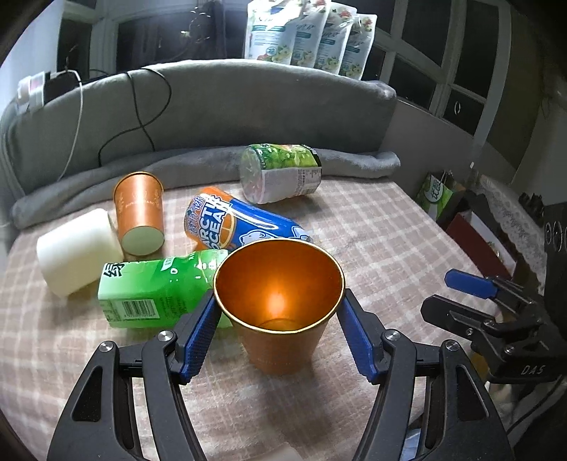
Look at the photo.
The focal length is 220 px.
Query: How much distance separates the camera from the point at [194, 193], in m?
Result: 0.310m
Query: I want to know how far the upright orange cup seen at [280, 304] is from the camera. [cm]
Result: 15.6cm
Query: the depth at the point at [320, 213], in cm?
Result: 31.4cm
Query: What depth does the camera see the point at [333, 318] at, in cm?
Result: 19.5cm
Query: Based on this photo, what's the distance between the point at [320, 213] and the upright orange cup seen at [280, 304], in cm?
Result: 18.8cm
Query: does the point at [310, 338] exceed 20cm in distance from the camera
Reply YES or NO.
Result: NO
